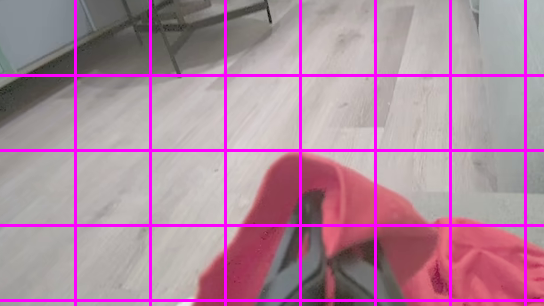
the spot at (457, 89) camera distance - 4 feet
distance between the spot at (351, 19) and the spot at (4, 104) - 5 feet
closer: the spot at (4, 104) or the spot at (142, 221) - The spot at (142, 221)
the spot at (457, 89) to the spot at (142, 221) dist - 3 feet
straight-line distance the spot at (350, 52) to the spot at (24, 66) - 4 feet
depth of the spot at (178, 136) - 5 feet
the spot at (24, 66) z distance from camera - 6 feet
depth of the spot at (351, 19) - 7 feet
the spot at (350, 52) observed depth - 6 feet
